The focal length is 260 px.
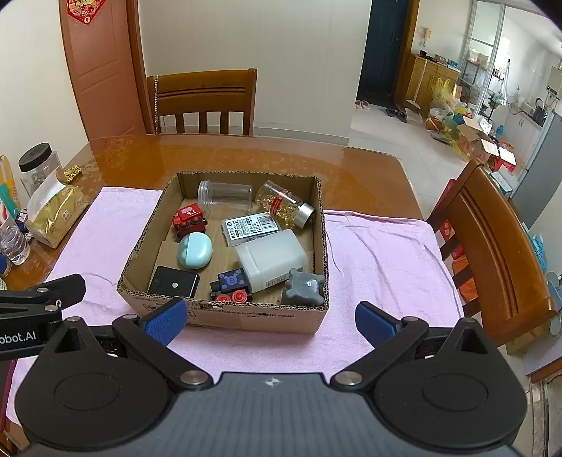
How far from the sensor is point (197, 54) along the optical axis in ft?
5.284

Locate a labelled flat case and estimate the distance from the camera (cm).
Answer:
(250, 227), 40.7 cm

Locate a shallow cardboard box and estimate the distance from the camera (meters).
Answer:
(224, 318), 0.294 meters

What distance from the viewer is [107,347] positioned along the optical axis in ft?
0.255

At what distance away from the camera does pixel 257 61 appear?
164.6 cm

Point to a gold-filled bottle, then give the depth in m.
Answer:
(285,204), 0.399 m

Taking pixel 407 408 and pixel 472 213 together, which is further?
pixel 472 213

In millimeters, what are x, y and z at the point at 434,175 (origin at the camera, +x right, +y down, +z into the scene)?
(1455, -591, 1963)

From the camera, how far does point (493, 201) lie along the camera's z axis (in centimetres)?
38.0

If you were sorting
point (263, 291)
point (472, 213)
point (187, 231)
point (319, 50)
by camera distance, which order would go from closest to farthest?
1. point (263, 291)
2. point (187, 231)
3. point (472, 213)
4. point (319, 50)

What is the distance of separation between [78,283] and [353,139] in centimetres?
246.5

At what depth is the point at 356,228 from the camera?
1.459 feet

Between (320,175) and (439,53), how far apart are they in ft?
12.554

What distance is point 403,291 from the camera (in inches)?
14.31

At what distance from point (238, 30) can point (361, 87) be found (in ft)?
7.921

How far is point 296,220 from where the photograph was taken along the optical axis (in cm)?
40.2

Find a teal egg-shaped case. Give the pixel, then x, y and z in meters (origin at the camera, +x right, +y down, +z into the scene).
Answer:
[194, 251], at (-0.108, 0.015, 0.355)

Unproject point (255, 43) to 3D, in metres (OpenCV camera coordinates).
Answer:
(-0.121, -1.470, 1.531)

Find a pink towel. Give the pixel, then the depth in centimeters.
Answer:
(372,253), 41.0 centimeters

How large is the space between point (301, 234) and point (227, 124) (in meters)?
0.618

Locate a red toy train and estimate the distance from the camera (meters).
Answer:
(187, 220), 0.392 meters

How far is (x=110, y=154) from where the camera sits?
595mm

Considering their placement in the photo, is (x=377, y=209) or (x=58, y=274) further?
(x=377, y=209)
